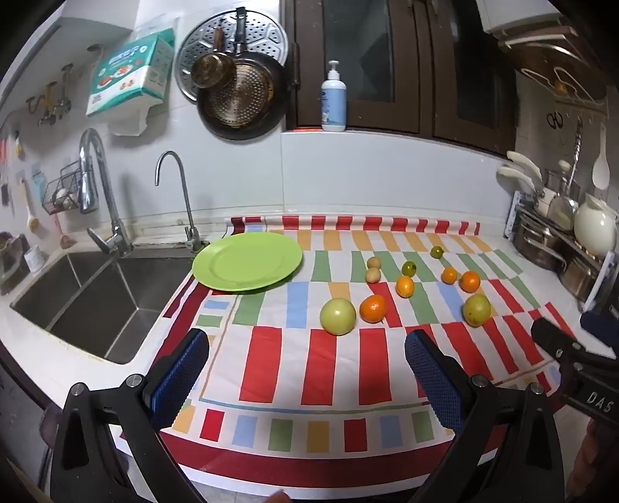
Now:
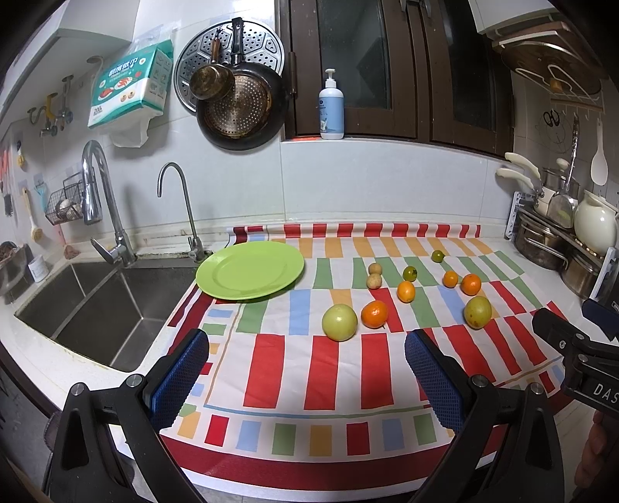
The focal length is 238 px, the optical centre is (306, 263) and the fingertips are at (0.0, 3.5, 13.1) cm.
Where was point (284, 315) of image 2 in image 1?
[281, 307]
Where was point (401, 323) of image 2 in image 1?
[399, 318]
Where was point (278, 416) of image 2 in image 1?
[274, 411]
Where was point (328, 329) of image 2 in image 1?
[326, 323]
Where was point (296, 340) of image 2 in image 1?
[293, 333]
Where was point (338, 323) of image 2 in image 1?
[336, 317]
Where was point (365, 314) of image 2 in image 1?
[364, 308]
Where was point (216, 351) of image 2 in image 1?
[212, 343]
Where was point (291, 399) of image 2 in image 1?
[288, 394]
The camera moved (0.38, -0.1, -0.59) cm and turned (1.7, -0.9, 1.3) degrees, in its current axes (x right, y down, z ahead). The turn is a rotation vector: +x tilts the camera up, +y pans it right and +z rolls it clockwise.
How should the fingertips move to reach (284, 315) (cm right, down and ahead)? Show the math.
In image 1: (281, 307)
Lens distortion: small
Corrected for the turn = (281, 307) rotated by (-1.7, 0.9, -1.3) degrees = (286, 315)
Disparity in x = 286 - 284 = 2 px, too small to triangulate
Depth ~ 36.5 cm
Right of the camera ~ -3.6 cm
Down from the camera ~ 8.1 cm
Offset = (right, down, depth) - fingertips = (-3.6, 8.1, 36.5) - (0.0, 3.5, 13.1) = (-3.6, 4.6, 23.4) cm
Between the fingers? no
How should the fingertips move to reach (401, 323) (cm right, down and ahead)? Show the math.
In image 1: (399, 318)
Lens distortion: small
Corrected for the turn = (399, 318) rotated by (-1.7, 0.9, -1.3) degrees = (405, 324)
Disparity in x = 405 - 401 = 4 px, too small to triangulate
Depth ~ 33.4 cm
Right of the camera ~ 14.4 cm
Down from the camera ~ 9.2 cm
Offset = (right, down, depth) - fingertips = (14.4, 9.2, 33.4) - (0.0, 3.5, 13.1) = (14.4, 5.7, 20.3) cm
Between the fingers? no
